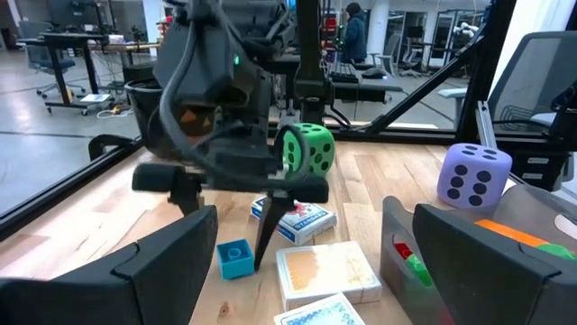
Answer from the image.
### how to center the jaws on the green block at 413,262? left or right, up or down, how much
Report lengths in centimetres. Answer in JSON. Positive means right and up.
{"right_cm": 9.5, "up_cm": -10.9}

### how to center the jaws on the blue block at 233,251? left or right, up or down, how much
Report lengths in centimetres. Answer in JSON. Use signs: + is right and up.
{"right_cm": -7.3, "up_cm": -13.7}

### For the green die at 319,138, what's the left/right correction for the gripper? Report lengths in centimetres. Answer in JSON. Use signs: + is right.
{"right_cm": 3.6}

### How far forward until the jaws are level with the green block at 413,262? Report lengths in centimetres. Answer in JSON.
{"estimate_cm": 11.1}

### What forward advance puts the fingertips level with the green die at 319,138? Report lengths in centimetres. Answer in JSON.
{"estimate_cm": 37.4}

